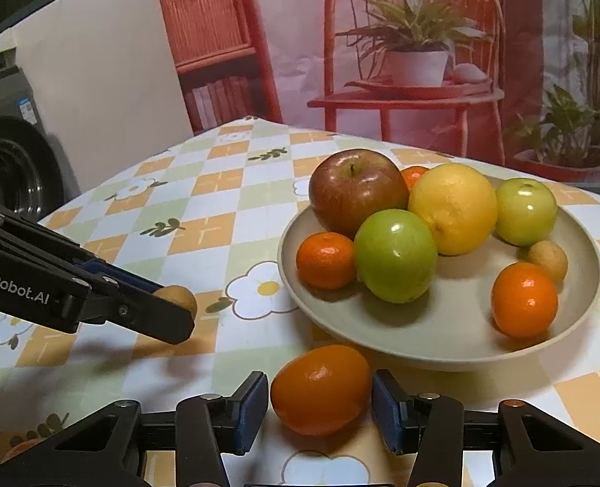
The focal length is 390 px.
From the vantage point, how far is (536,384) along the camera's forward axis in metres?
0.151

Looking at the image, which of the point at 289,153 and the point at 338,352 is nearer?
the point at 338,352

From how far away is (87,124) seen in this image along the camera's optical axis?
1155 mm

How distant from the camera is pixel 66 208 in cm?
47.0

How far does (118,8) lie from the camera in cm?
95.0

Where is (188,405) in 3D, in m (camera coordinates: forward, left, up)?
(0.090, 0.029, -0.040)

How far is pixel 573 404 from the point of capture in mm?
135

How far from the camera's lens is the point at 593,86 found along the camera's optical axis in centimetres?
73.5

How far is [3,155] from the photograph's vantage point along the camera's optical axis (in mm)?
963

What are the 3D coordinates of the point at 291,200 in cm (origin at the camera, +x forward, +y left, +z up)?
(34.7, 0.8, 3.8)

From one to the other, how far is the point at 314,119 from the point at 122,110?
69.3 centimetres

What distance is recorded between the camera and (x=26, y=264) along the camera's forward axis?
0.104 m

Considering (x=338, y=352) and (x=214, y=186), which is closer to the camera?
(x=338, y=352)

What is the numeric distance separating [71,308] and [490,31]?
0.935m

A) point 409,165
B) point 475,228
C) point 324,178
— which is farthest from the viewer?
point 409,165

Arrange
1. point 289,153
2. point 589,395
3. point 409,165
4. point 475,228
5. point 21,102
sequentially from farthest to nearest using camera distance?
1. point 21,102
2. point 289,153
3. point 409,165
4. point 475,228
5. point 589,395

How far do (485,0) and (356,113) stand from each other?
418mm

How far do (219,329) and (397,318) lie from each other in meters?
0.103

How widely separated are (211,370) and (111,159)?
1264 millimetres

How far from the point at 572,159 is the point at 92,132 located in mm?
1488

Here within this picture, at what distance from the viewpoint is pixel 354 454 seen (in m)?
0.143

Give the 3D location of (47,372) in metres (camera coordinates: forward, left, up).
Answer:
(0.213, 0.173, -0.081)
